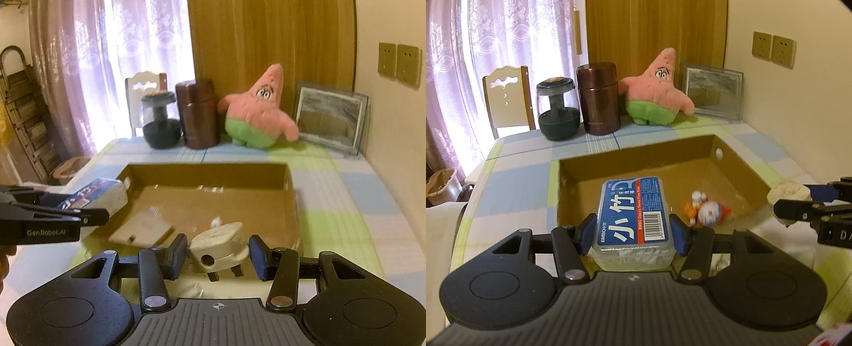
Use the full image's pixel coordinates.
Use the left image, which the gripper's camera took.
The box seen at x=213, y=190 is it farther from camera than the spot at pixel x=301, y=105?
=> No
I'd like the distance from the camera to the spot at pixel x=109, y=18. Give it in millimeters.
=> 1190 millimeters
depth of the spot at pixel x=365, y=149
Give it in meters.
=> 0.512 meters
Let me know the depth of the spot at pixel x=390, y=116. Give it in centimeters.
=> 37.2 centimeters
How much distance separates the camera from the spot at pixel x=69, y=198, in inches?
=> 8.5 inches
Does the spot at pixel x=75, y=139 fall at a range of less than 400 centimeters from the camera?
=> Yes
